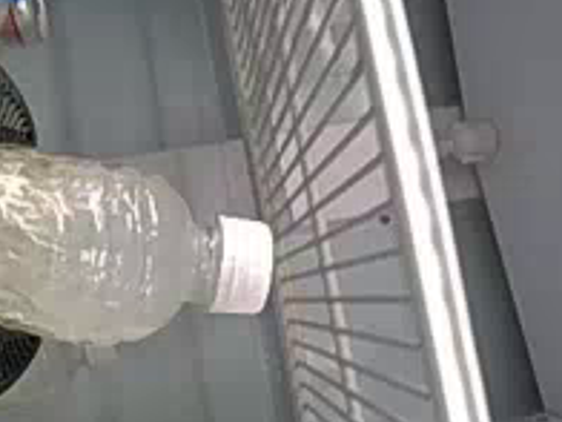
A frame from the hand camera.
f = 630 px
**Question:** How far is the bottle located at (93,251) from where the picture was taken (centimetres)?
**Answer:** 15.4

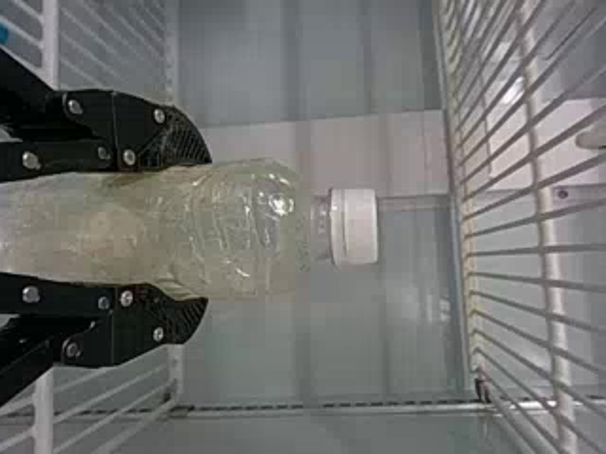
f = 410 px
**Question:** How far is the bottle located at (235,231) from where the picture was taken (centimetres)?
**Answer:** 14.9

